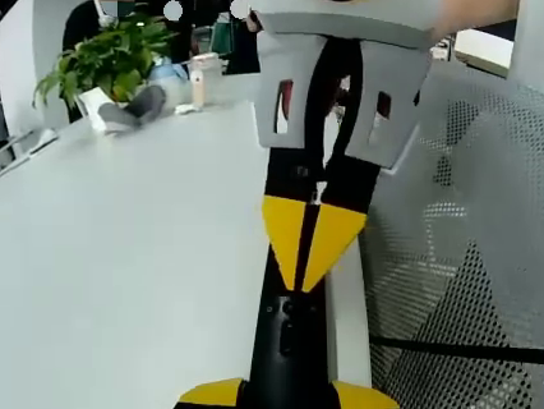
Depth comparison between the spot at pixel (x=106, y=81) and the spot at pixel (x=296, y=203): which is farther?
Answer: spot at pixel (x=106, y=81)
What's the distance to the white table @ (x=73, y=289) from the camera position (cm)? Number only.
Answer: 17.1
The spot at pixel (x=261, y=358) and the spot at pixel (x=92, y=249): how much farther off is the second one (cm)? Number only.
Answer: 9.8
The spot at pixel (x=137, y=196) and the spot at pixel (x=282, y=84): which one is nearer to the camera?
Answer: spot at pixel (x=282, y=84)
